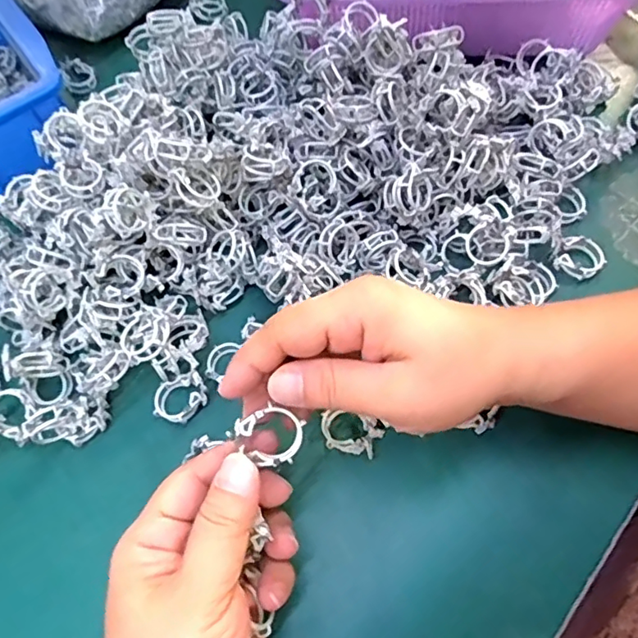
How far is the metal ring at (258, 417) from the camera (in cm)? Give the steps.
Opposite edges: (233, 434), (303, 434)
Physical size ≈ 3.0 cm
Apparent size = 303 - 233 = 70 px
Focal length ≈ 540 px
Depth = focal length * physical size / apparent size = 540 * 3.0 / 70 = 23.1 cm
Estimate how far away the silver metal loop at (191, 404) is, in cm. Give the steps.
Opposite edges: (153, 399), (208, 399)
Physical size ≈ 3.1 cm
Apparent size = 208 - 153 = 55 px
Depth = focal length * physical size / apparent size = 540 * 3.1 / 55 = 30.4 cm
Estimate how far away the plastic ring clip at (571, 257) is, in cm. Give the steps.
Opposite edges: (551, 260), (606, 260)
Physical size ≈ 3.3 cm
Apparent size = 606 - 551 = 55 px
Depth = focal length * physical size / apparent size = 540 * 3.3 / 55 = 32.4 cm
